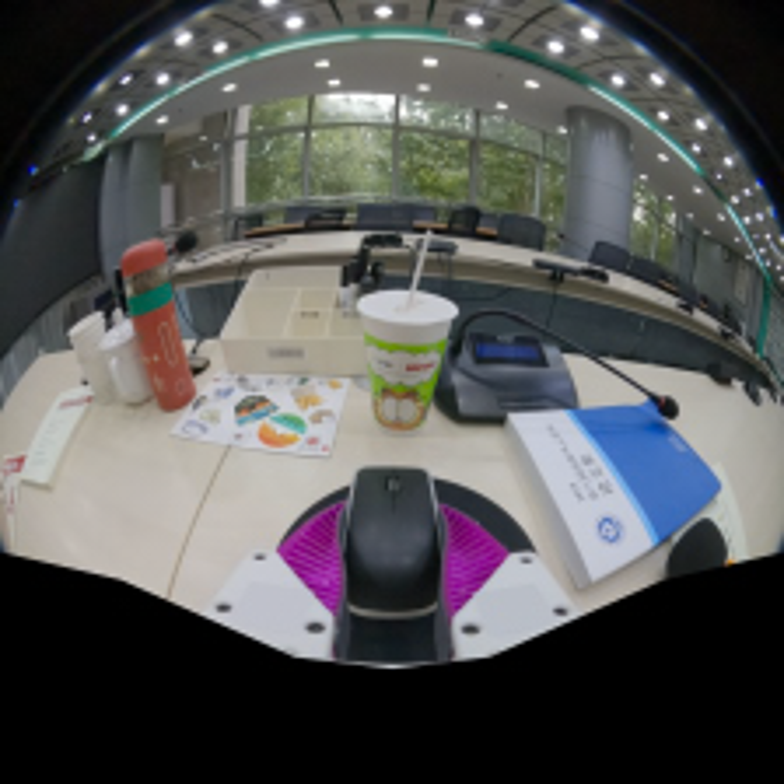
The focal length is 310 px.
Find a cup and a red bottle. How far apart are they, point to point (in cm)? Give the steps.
Cup: at (404, 344), depth: about 25.6 cm
Red bottle: at (145, 267), depth: about 23.5 cm
Offset across the image: about 30.7 cm
Depth offset = 25.6 - 23.5 = 2.1 cm
Total distance = sqrt(offset across the image^2 + depth offset^2) = sqrt(30.7^2 + 2.1^2) = 30.8 cm
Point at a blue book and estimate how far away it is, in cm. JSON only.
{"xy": [617, 484], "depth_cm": 23.2}
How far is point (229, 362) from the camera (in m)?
0.403
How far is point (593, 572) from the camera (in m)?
0.162
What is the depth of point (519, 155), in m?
3.799
